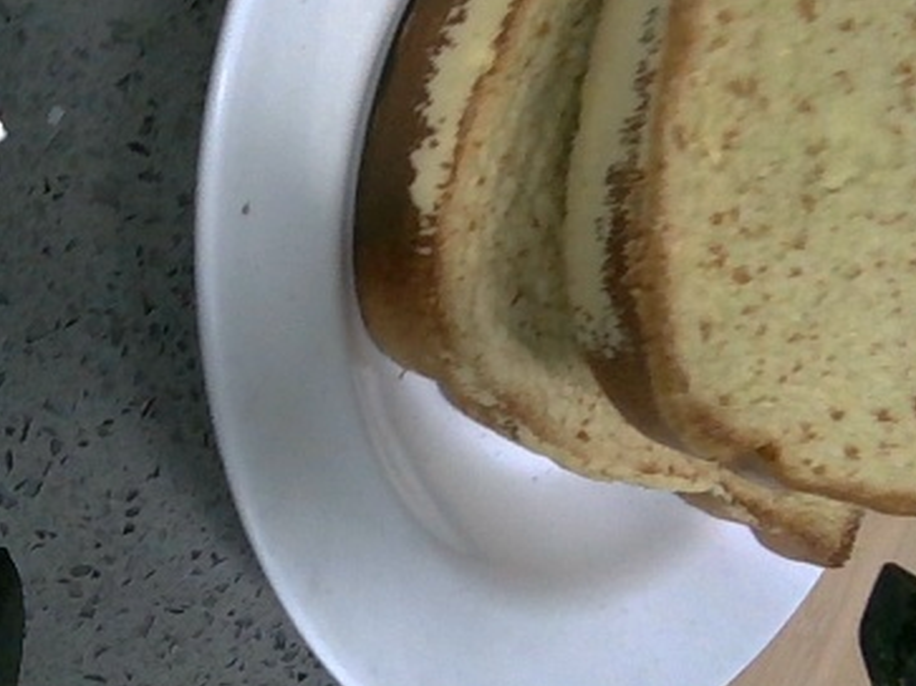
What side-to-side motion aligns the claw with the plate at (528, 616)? 23mm right
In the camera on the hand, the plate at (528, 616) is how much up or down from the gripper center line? 55mm down
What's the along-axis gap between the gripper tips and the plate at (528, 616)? 59mm
